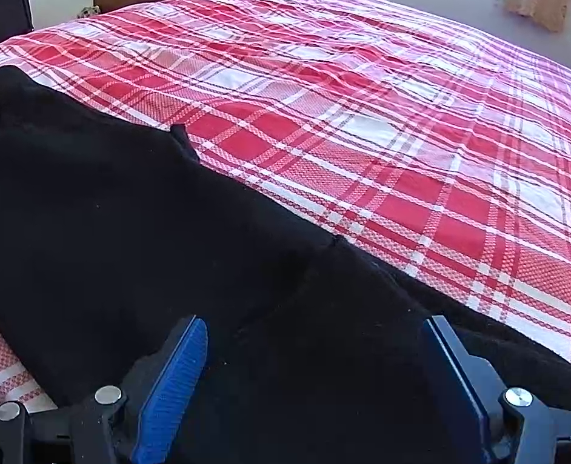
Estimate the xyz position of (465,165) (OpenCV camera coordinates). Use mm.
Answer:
(153, -56, 288)

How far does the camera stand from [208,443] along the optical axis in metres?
0.124

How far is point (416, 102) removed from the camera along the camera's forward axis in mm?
382

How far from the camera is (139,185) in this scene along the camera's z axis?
8.57 inches

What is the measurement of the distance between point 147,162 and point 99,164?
35 millimetres

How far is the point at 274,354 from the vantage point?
0.150 m

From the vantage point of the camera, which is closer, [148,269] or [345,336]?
[345,336]

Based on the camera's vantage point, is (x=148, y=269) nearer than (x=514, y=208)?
Yes

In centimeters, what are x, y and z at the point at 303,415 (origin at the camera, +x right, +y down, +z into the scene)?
(0.6, 7.1, 13.3)

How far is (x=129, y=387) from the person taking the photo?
3.15 inches

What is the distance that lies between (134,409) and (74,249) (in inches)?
5.54

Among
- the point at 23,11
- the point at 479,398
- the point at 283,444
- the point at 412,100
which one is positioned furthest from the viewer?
the point at 23,11

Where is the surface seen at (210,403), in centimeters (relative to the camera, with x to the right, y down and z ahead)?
(-3.1, 6.8, 13.5)

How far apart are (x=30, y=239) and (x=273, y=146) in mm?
185

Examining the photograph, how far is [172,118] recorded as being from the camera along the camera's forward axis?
296 mm

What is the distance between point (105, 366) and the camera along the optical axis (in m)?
0.143

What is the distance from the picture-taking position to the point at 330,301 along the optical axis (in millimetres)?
167

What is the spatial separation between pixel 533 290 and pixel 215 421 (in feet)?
0.610

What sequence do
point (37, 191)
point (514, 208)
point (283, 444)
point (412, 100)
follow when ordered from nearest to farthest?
point (283, 444), point (37, 191), point (514, 208), point (412, 100)

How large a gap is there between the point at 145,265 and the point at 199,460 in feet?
0.326

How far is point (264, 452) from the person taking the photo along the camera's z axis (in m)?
0.122

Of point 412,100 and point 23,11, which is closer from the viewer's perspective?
point 412,100

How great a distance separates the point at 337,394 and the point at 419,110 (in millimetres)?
322
